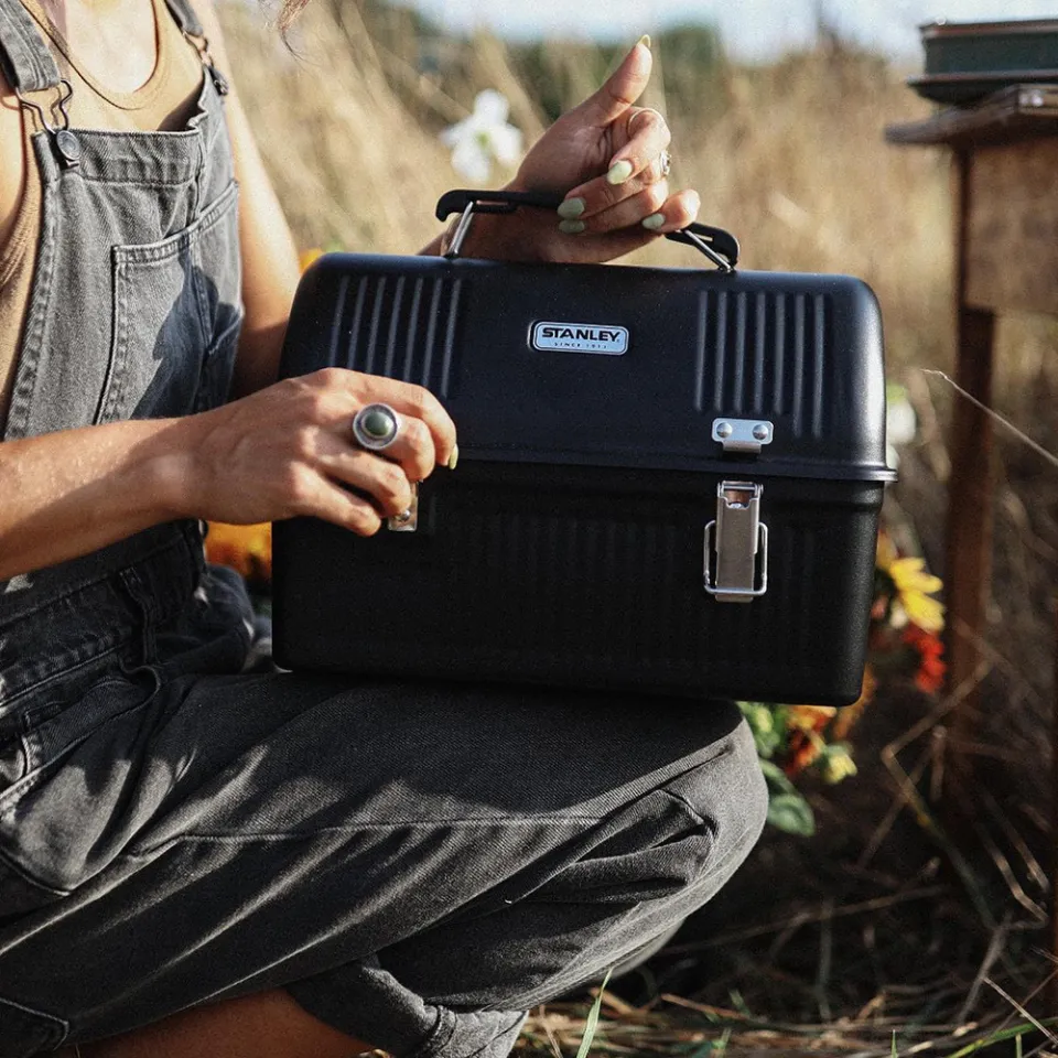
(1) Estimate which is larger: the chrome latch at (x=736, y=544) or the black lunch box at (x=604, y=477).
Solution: black lunch box
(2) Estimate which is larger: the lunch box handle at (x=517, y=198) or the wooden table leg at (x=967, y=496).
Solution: wooden table leg
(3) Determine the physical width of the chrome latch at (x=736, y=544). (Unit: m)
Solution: 0.032
